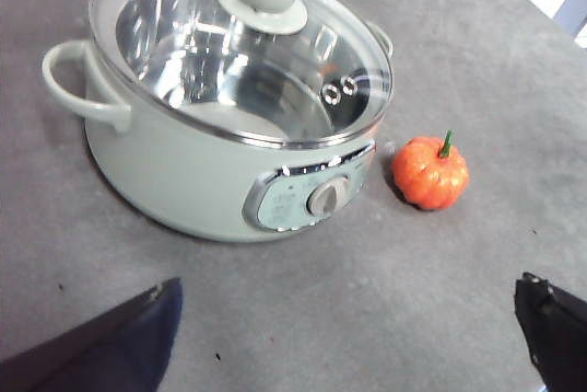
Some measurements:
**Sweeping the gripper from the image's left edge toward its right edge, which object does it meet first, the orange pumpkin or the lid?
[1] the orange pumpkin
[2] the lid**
2

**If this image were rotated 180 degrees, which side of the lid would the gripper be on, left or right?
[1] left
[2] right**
1

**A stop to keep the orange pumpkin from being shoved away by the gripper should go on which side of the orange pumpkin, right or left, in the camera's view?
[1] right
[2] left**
1

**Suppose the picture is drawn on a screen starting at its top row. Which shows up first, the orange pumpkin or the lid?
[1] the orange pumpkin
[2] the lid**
2

